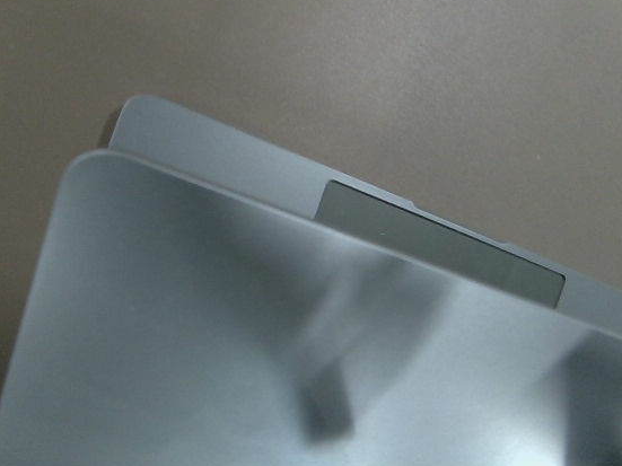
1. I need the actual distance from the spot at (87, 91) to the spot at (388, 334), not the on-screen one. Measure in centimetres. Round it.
Around 15 centimetres, point to point.
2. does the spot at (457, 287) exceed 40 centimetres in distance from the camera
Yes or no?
no
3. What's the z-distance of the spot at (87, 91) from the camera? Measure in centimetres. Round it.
I'd say 20 centimetres.
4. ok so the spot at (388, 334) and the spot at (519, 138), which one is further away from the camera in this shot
the spot at (519, 138)
